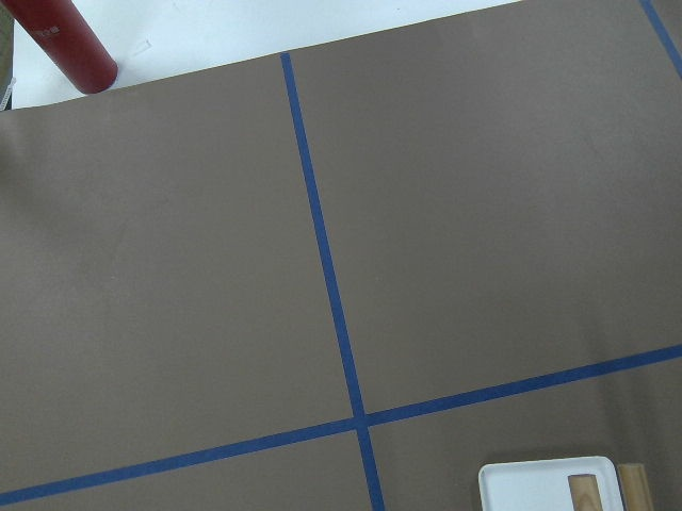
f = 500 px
How far is point (490, 376) from where the picture was taken? A rough figure will do. -> 43 centimeters
How far is point (588, 31) from where the picture was taken? A rough figure will do. -> 53 centimeters
How far is point (92, 196) from where the picture was taken? A rough figure will do. -> 51 centimeters
